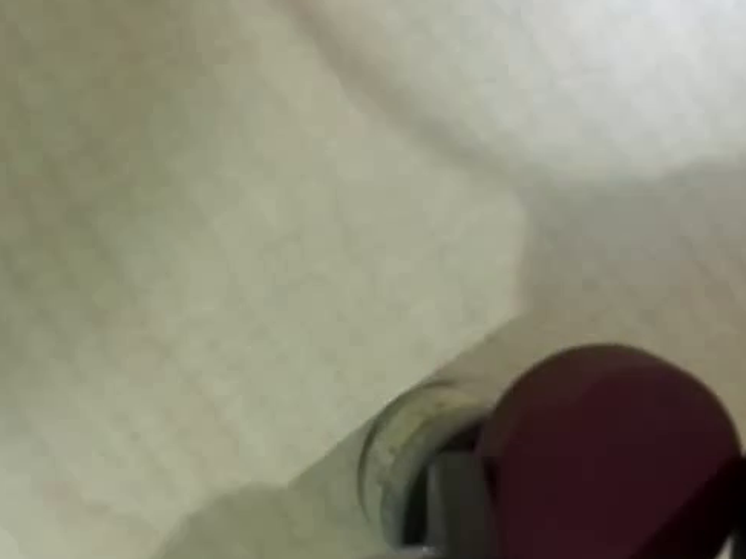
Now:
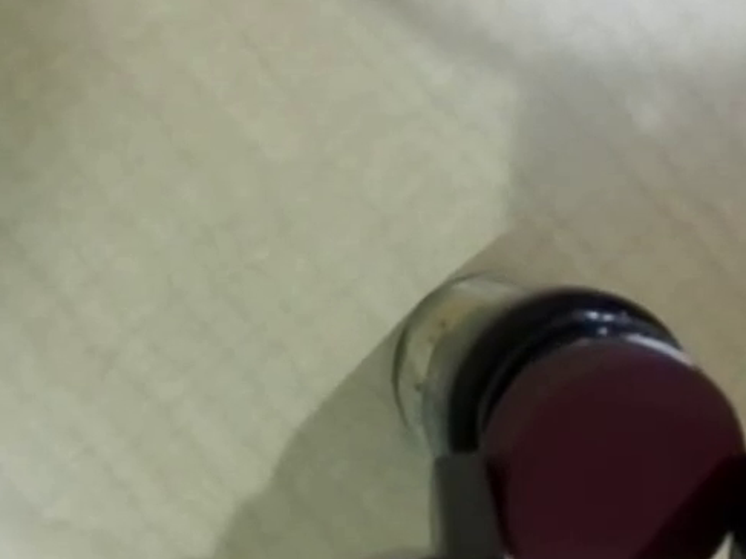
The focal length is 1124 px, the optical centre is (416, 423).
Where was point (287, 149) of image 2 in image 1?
[359, 169]
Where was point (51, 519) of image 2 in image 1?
[89, 500]
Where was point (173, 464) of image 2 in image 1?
[214, 459]
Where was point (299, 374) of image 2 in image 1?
[345, 384]
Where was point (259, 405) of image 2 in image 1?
[303, 410]
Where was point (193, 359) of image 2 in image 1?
[246, 358]
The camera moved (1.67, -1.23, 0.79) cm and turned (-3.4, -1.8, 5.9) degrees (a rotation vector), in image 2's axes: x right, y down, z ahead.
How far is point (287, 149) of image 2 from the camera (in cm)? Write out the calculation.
In image 1: (359, 169)
Lens distortion: small
Corrected for the turn = (359, 169) rotated by (3.4, 1.8, -5.9) degrees = (364, 104)
Disparity in x = 364 - 287 = 77 px
Pixels from centre = 364 - 416 = -52 px
Depth = (focal length * move right - pixels from centre * move ahead) / disparity = (1124 * 1.67 - (-52) * 0.79) / 77 = (1877.08 - (-41.08)) / 77 = 1918.16 / 77 = 24.9 cm
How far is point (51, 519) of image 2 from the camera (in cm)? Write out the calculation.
In image 1: (89, 500)
Lens distortion: small
Corrected for the turn = (89, 500) rotated by (3.4, 1.8, -5.9) degrees = (134, 464)
Disparity in x = 134 - 51 = 83 px
Pixels from centre = 134 - 416 = -282 px
Depth = (focal length * move right - pixels from centre * move ahead) / disparity = (1124 * 1.67 - (-282) * 0.79) / 83 = (1877.08 - (-222.78)) / 83 = 2099.86 / 83 = 25.3 cm
